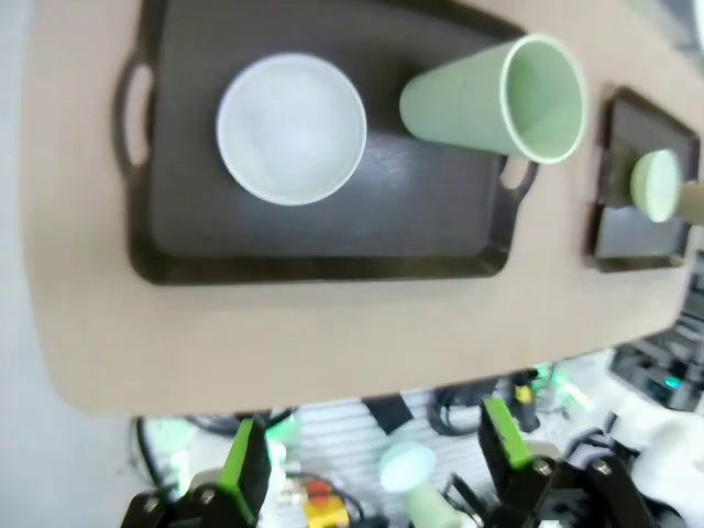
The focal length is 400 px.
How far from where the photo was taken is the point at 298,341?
0.425 meters

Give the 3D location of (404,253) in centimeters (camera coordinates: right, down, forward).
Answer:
(6.3, -2.1, 43.1)

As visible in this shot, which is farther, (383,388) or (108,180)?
(383,388)

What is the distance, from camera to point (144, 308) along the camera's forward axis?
33.6 centimetres

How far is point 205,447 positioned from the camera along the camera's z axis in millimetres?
503

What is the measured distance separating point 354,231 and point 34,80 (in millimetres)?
333

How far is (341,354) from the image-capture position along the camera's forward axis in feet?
1.498

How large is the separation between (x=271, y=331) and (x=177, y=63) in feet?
0.894

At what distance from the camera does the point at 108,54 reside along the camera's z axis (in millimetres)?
246

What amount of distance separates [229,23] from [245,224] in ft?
0.587

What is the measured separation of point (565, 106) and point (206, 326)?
0.371 metres

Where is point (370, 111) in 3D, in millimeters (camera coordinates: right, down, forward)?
(23, -152, 357)

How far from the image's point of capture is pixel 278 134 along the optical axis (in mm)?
319

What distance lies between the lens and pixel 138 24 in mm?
247

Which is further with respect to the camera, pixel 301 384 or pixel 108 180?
pixel 301 384

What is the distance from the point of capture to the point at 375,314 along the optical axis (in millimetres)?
454

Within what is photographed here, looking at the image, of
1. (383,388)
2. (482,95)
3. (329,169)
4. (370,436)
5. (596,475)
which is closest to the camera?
(596,475)

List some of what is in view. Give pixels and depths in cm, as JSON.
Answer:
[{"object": "white bowl", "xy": [292, 129], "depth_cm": 32.1}]
